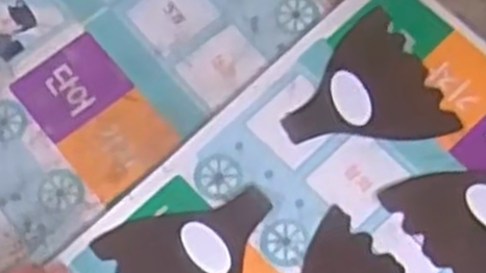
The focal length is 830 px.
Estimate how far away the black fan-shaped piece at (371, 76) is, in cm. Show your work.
Edges: (281, 123), (462, 123)
Actual span ≈ 14.8 cm
Apparent span = 462 − 281 = 181 px
Depth = focal length × actual span ÷ apparent span = 830 × 14.8 ÷ 181 = 67.9 cm
